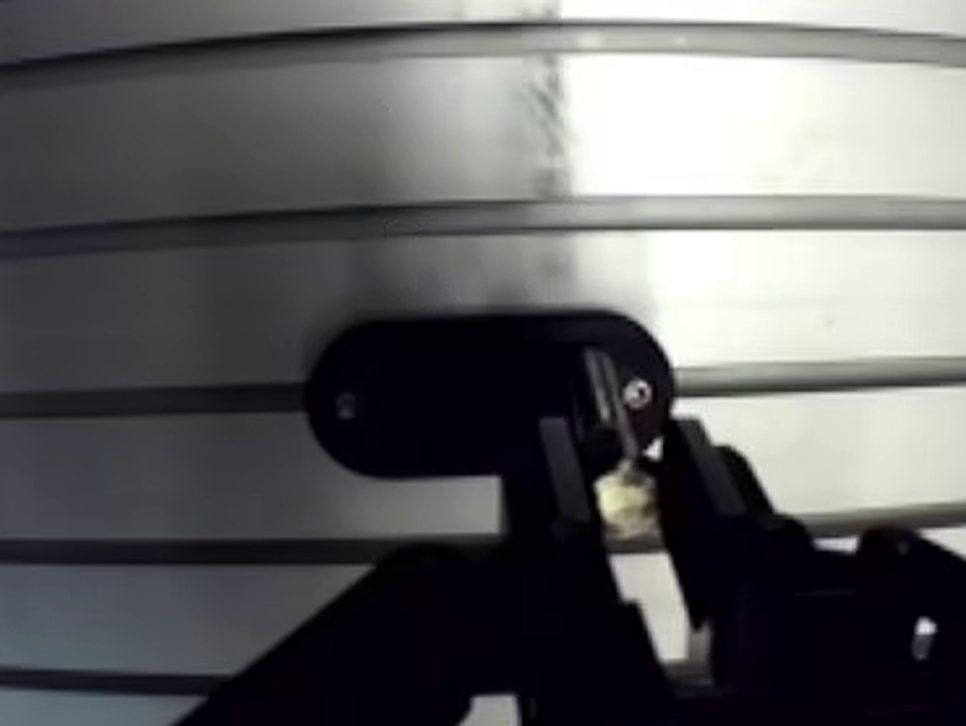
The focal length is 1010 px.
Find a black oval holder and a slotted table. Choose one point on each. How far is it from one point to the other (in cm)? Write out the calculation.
Black oval holder: at (421, 393), depth: about 28.0 cm
Slotted table: at (907, 147), depth: about 27.1 cm
Difference in the image plane: about 16.2 cm
Depth difference = 28.0 - 27.1 = 0.9 cm
Total distance = sqrt(difference in the image plane^2 + depth difference^2) = sqrt(16.2^2 + 0.9^2) = 16.2 cm
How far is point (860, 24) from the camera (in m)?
0.26
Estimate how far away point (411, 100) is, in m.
0.27
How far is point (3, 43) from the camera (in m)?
0.26
